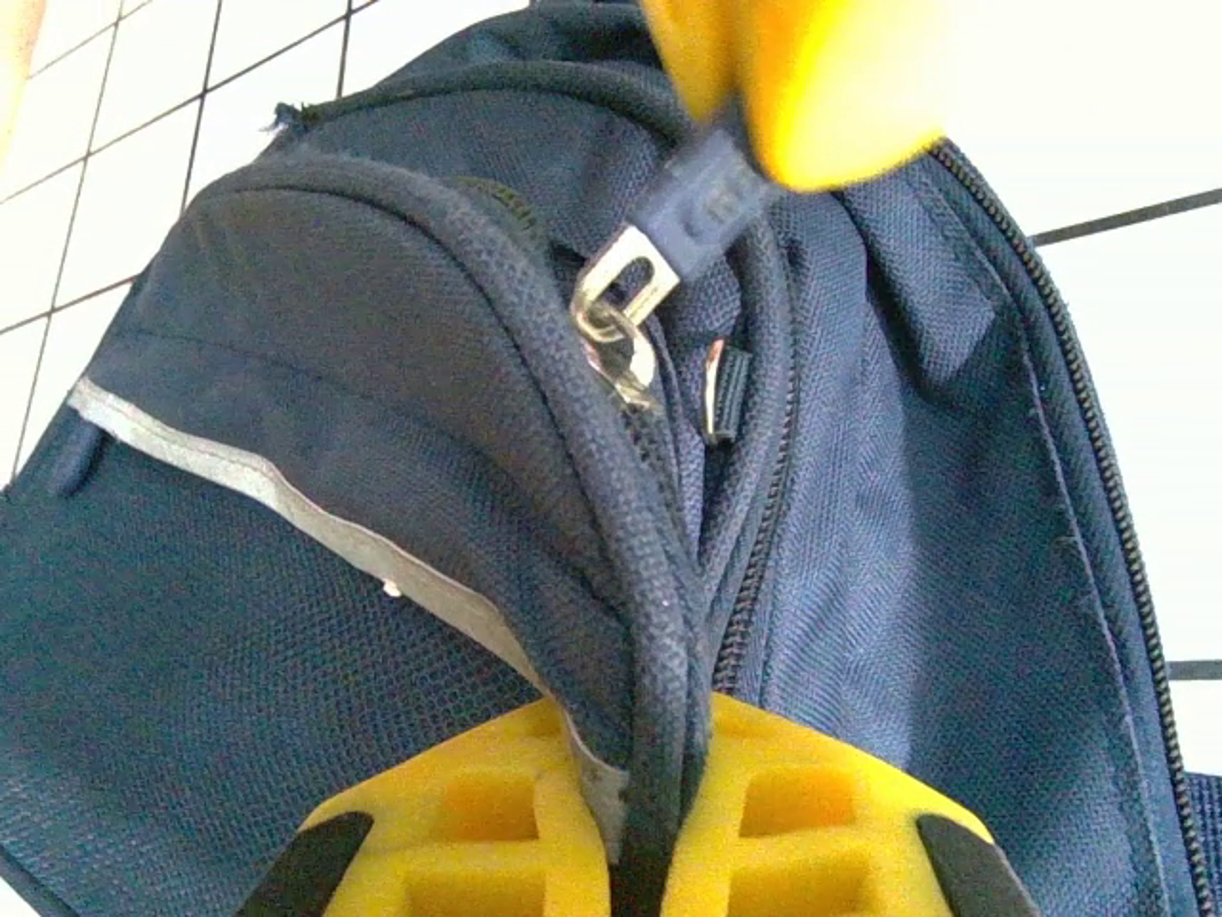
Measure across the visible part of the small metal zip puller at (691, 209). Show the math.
Physical size ~ 2.8 cm
Opposite edges: (598, 371), (742, 122)
Size in pixels = sqrt((742 - 598)**2 + (371 - 122)**2) = 288 px
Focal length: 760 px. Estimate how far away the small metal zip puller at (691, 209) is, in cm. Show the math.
Depth = focal length * physical size / size in pixels = 760 * 2.8 / 288 = 7.4 cm
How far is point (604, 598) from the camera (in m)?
0.075
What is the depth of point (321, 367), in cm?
12.4
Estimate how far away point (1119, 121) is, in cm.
17.8
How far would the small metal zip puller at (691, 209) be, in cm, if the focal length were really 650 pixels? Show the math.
Depth = focal length * physical size / size in pixels = 650 * 2.8 / 288 = 6.3 cm
